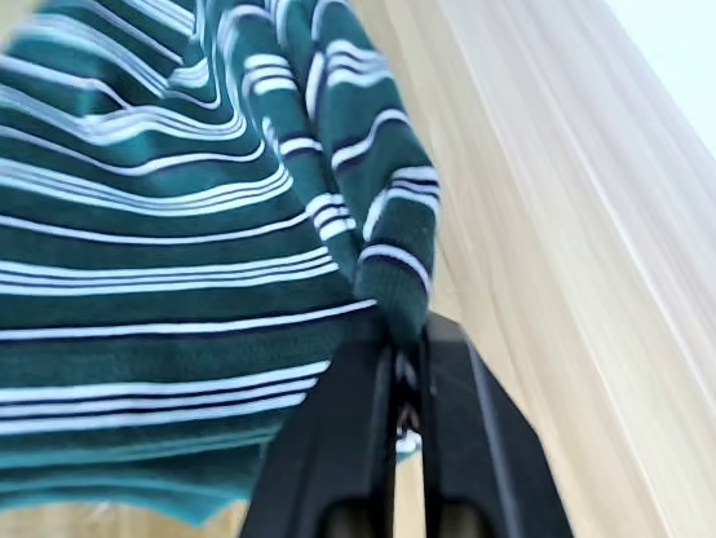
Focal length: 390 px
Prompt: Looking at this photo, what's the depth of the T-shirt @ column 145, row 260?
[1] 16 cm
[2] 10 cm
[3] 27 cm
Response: 1

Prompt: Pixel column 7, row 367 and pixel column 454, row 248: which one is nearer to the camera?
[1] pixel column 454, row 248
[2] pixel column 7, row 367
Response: 2

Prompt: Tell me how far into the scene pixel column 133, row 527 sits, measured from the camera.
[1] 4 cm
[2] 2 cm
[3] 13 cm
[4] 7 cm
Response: 3

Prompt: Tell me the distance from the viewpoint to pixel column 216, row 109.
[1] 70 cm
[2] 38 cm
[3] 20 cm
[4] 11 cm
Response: 3

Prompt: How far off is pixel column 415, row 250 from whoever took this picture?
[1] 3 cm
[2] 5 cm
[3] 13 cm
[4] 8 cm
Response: 4

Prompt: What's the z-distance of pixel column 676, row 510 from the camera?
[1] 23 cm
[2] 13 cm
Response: 1

